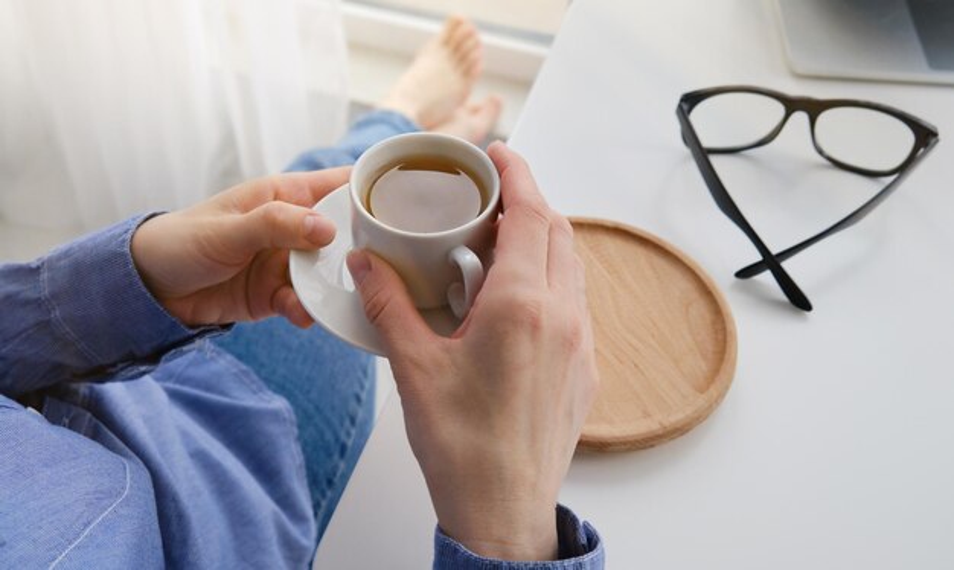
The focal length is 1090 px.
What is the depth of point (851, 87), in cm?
64.6
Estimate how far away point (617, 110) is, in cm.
63.2
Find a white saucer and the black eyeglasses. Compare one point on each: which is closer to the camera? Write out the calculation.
White saucer: pixel (339, 287), depth ≈ 49.4 cm
Black eyeglasses: pixel (829, 140), depth ≈ 62.7 cm
Comparison: 49.4 < 62.7
Closer to the camera: white saucer
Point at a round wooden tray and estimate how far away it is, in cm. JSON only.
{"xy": [649, 337], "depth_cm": 53.2}
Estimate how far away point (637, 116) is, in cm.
63.0
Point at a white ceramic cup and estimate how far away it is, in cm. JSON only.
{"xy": [435, 250], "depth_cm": 46.0}
